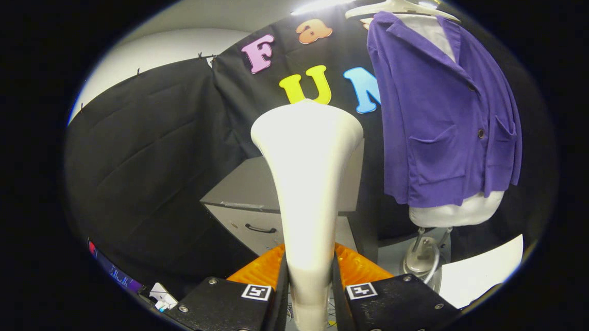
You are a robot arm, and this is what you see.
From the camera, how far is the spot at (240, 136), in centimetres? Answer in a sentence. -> The distance between the lens and the spot at (240, 136) is 118.2 cm.
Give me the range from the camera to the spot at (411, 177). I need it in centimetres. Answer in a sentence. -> From where the picture was taken, the spot at (411, 177) is about 36.0 cm away.
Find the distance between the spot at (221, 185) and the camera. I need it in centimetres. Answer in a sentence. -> Measured from the camera, the spot at (221, 185) is 57.5 cm away.
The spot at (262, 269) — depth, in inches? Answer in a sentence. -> Looking through the camera, the spot at (262, 269) is about 3.5 in away.
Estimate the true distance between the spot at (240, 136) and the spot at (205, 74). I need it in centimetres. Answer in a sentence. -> The estimated distance from the spot at (205, 74) to the spot at (240, 136) is 66.1 cm.
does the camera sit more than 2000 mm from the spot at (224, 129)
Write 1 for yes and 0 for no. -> 0
